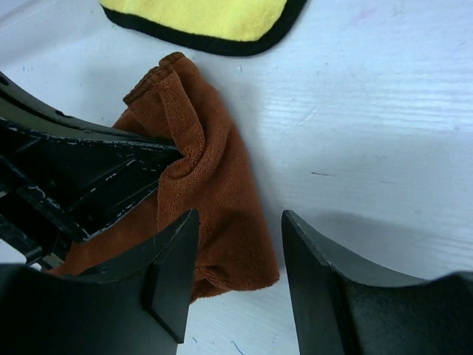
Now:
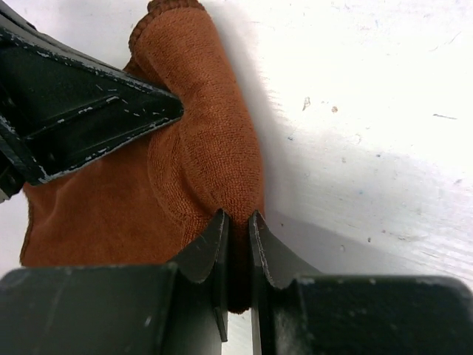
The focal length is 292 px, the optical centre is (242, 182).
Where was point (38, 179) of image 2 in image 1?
moved
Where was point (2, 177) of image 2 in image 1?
moved
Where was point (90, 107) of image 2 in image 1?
moved
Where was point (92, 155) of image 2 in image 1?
moved
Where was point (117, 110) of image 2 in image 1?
moved
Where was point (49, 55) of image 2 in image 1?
moved
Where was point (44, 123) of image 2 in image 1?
moved
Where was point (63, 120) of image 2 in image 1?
moved
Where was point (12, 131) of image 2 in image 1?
moved
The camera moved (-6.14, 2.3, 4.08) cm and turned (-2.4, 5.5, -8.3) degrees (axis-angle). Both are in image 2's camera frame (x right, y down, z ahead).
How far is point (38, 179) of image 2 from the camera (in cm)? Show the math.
In image 1: it moved, so can't triangulate
Depth by eye ≈ 14.0 cm
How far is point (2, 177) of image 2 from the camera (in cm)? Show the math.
In image 1: it moved, so can't triangulate
Depth by eye ≈ 12.6 cm
